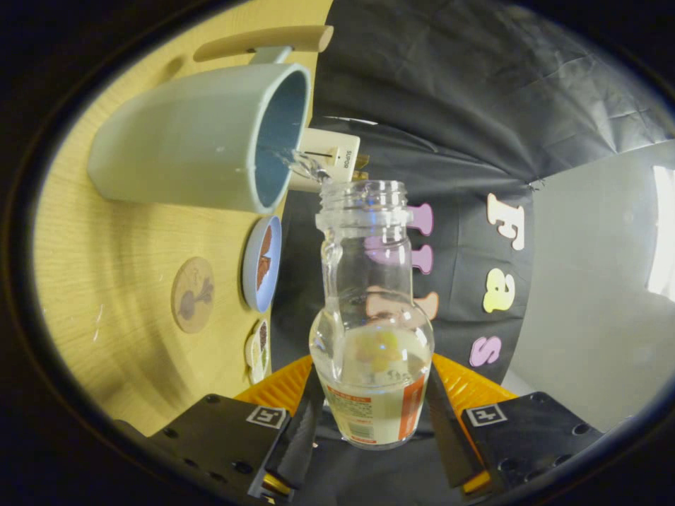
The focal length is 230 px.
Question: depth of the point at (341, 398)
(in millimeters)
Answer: 93 millimeters

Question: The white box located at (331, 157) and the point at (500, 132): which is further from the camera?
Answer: the point at (500, 132)

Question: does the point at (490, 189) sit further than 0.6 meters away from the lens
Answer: yes

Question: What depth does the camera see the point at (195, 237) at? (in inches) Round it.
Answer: 10 inches

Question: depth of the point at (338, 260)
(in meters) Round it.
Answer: 0.09 meters

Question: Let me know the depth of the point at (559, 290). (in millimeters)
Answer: 983 millimeters

